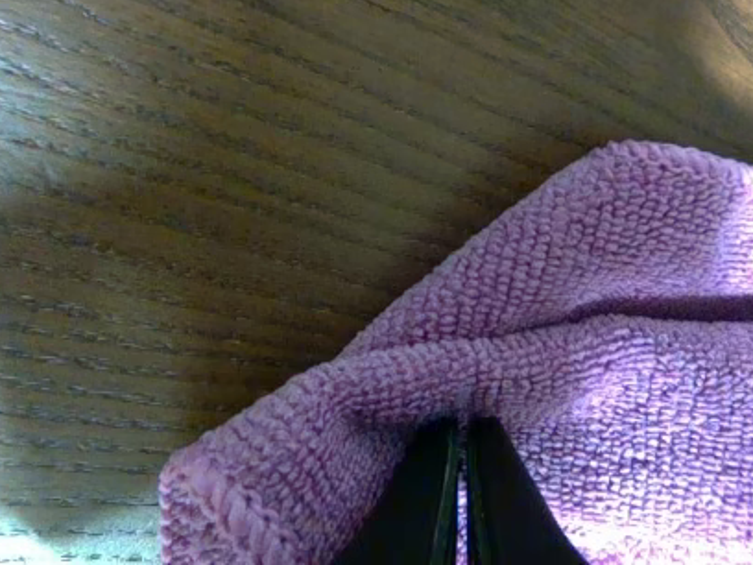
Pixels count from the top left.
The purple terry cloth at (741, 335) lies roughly 5 centimeters from the fingertips.
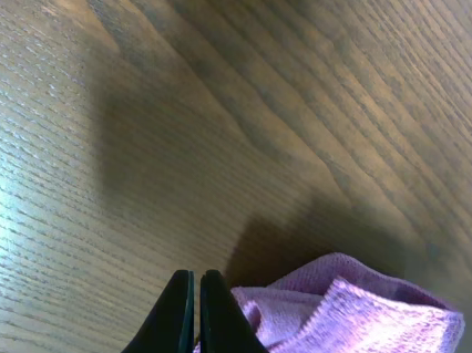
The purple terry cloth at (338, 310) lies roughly 10 centimeters from the fingertips.
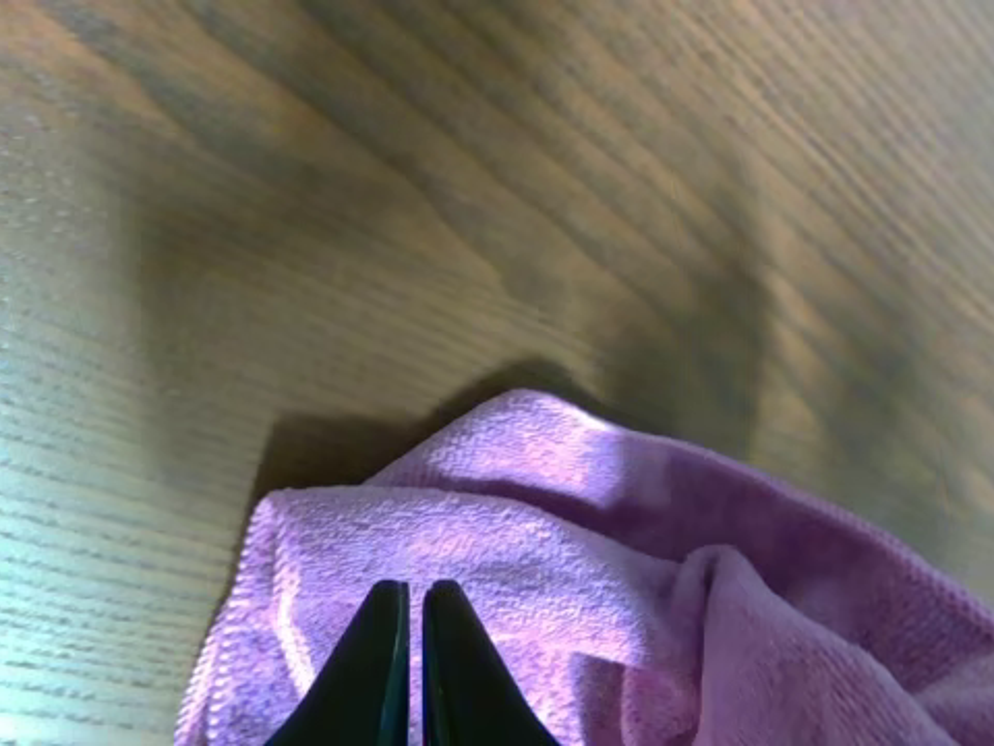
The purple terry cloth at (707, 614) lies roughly 12 centimeters from the fingertips.
